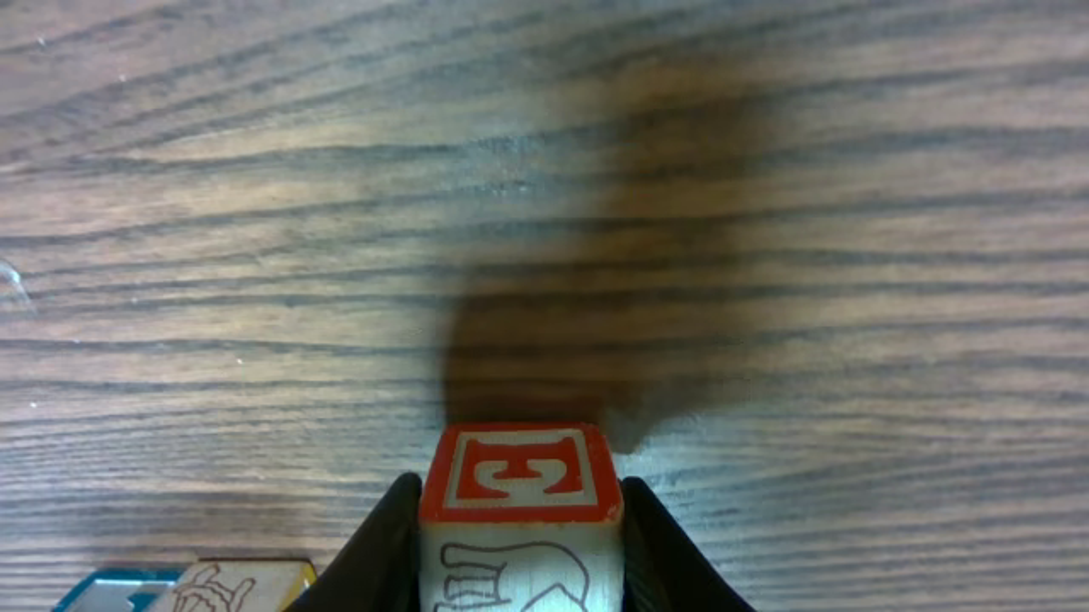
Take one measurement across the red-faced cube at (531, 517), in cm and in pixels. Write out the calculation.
Real span ≈ 2.8 cm
Edge pixels: (421, 517), (621, 517)
Span in the image = 621 - 421 = 200 px
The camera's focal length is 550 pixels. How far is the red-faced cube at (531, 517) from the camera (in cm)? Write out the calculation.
Depth = focal length × real span / span in the image = 550 × 2.8 / 200 = 7.7 cm
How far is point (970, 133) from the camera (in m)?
0.079
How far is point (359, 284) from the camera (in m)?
0.099
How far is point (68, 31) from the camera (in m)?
0.088
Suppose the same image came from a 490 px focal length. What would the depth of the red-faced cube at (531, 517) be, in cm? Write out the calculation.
Depth = focal length × real span / span in the image = 490 × 2.8 / 200 = 6.9 cm
